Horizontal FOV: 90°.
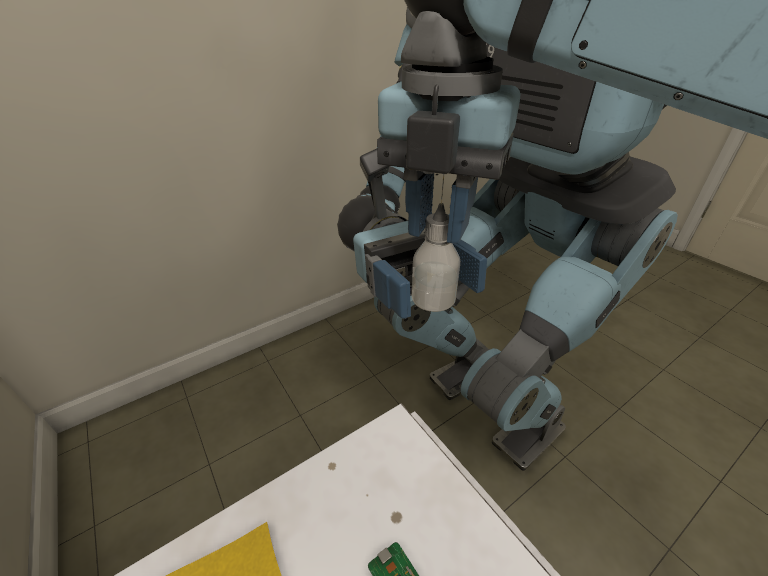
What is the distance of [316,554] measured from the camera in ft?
1.036

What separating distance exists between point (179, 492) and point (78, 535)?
24.7 cm

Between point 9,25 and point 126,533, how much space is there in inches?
47.76

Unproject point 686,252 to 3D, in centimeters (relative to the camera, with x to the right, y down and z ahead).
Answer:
(164.5, -19.3, 209.6)

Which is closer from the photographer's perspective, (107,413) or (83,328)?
(83,328)

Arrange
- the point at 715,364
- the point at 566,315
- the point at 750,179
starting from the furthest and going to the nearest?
the point at 750,179 → the point at 715,364 → the point at 566,315

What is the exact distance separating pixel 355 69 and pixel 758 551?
1736 millimetres

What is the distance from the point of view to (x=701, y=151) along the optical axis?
189.2 cm

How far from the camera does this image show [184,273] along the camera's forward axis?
1.254 m

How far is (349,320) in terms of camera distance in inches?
66.39

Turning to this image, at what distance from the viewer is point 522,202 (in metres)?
0.987

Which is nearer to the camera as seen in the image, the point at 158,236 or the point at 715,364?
the point at 158,236

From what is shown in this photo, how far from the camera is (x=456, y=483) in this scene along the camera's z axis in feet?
1.182

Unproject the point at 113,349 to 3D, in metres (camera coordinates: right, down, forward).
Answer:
(-0.873, 0.198, 1.243)

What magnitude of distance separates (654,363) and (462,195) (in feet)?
5.116

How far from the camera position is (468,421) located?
127.6 cm

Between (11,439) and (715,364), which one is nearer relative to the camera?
(11,439)

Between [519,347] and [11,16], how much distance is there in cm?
124.5

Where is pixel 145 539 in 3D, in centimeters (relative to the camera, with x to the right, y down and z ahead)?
(-62.3, 65.7, 100.8)

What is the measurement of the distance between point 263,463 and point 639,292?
1.777m

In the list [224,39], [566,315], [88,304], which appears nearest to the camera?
[566,315]

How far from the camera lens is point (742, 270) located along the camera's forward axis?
192.5 centimetres

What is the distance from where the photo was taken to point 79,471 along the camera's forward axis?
115.7cm
